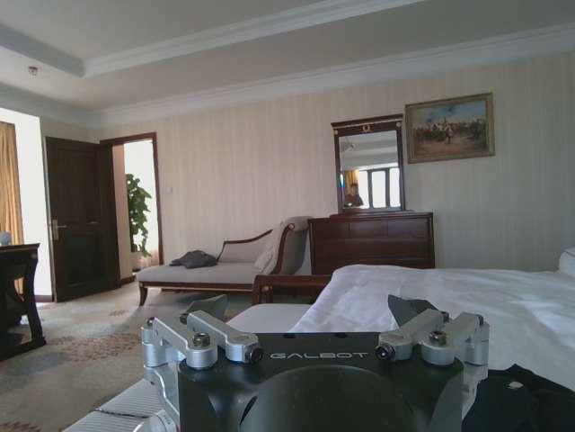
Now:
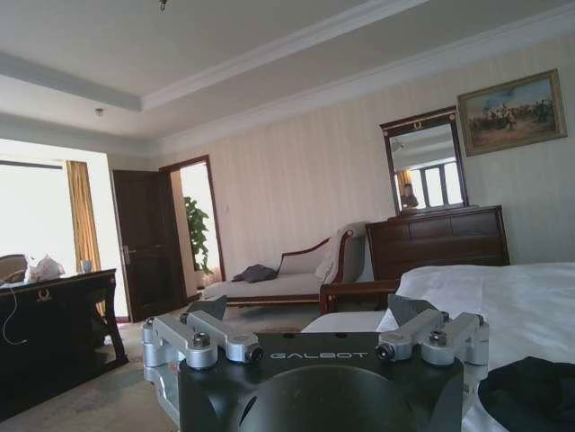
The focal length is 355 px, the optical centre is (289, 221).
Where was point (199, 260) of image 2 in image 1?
[137, 241]
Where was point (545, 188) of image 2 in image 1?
[472, 200]
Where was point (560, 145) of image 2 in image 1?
[488, 162]
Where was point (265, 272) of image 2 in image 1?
[205, 258]
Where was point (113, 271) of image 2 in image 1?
[36, 246]
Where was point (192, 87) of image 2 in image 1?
[143, 59]
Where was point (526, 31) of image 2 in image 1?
[470, 53]
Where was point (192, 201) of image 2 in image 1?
[135, 179]
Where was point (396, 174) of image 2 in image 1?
[343, 173]
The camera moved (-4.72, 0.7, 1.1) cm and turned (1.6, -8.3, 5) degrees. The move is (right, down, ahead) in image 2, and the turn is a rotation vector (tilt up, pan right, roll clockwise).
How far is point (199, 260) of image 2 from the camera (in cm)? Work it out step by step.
Match in image 1: (137, 241)
Lens distortion: small
Without the rotation = (137, 241) rotated by (-1.6, 8.3, -5) degrees = (197, 260)
Parallax in x = 197 - 199 = -2 px, too small to triangulate
Depth ~ 555.8 cm
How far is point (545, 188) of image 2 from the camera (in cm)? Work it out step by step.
Match in image 1: (472, 200)
Lens distortion: small
Without the rotation = (472, 200) rotated by (-1.6, 8.3, -5) degrees = (540, 189)
Parallax in x = 540 - 545 = -5 px, too small to triangulate
Depth ~ 317.2 cm
